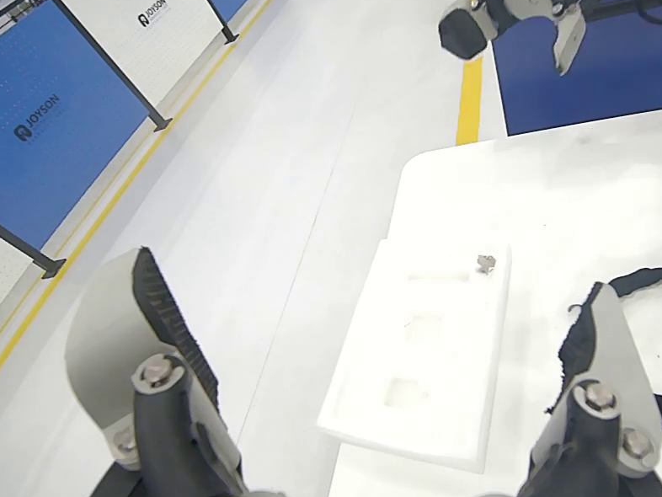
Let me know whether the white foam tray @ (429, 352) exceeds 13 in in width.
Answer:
no
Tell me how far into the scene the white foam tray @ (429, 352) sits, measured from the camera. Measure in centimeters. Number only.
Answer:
50.9
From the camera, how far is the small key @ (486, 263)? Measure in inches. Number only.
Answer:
21.6
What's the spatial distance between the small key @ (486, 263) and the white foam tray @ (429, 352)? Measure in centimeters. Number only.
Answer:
14.5
